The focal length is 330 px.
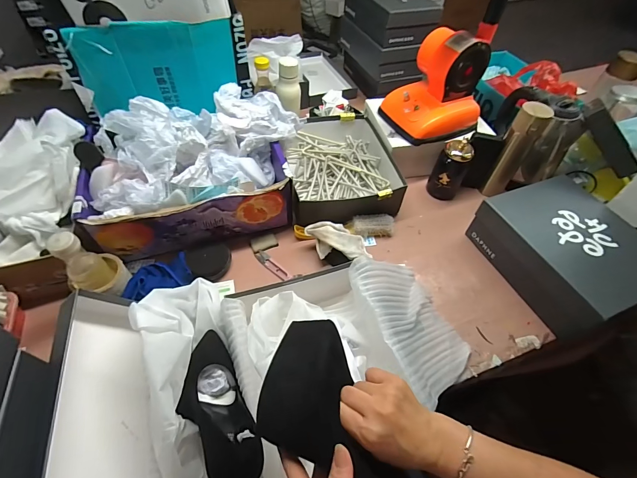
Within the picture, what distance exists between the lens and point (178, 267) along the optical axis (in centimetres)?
65.7

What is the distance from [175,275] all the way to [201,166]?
0.23 meters

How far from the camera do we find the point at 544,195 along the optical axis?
707 millimetres

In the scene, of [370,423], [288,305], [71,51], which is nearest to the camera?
[370,423]

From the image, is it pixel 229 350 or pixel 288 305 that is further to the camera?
pixel 288 305

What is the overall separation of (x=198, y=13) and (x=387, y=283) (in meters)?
0.64

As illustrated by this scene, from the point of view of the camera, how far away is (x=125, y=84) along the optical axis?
0.70m

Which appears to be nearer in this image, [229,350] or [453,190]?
[229,350]

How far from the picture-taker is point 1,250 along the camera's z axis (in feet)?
1.92

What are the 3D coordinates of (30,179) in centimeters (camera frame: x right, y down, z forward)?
(-52.5, -10.8, 60.0)

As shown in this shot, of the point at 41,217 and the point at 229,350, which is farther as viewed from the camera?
the point at 41,217

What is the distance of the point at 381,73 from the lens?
1.02m

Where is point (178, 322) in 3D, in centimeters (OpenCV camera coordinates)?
(-18.7, 11.1, 44.1)

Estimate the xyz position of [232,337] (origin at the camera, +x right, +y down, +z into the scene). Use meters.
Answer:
(-0.131, 0.150, 0.502)

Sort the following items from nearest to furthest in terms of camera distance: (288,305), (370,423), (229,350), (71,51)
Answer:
(370,423)
(229,350)
(288,305)
(71,51)

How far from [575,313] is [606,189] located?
408 millimetres

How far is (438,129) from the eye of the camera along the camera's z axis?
31.54 inches

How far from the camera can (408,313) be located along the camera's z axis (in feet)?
1.92

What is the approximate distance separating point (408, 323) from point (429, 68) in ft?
2.00

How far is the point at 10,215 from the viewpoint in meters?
0.58

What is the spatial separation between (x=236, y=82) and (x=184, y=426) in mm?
679

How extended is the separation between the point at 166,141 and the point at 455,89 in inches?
25.52

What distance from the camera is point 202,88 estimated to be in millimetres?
741
